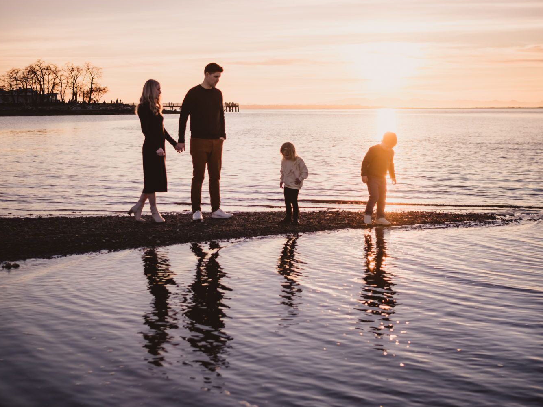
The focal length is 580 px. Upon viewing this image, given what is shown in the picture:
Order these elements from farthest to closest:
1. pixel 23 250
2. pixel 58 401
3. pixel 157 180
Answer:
pixel 157 180
pixel 23 250
pixel 58 401

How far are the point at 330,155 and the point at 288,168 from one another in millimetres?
31010

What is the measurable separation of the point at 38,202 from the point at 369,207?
1026 centimetres

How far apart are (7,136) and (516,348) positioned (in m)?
65.7

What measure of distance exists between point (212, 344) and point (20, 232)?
22.5 feet

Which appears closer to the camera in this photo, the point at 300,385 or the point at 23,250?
the point at 300,385

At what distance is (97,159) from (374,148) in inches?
995

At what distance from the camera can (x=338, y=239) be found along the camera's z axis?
11.4 meters

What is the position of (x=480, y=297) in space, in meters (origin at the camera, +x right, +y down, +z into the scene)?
(2.66, 1.20, 7.44)

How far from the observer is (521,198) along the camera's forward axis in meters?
20.3

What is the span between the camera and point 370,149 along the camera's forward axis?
1349 cm

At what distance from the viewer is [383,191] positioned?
13.4 meters

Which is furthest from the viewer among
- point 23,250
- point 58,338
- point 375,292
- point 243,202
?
point 243,202

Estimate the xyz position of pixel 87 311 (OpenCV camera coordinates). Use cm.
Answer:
(-208, 123, 662)

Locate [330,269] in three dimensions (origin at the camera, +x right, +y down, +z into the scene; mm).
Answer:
(896, 1001, 8871)

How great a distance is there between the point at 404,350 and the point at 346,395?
1.16 metres

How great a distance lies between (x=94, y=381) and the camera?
472 cm

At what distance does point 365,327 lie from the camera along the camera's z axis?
617 cm

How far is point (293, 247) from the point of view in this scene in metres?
10.6

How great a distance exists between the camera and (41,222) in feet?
40.7

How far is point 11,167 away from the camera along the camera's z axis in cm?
2887

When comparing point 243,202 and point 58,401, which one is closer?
point 58,401

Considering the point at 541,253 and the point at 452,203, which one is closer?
the point at 541,253
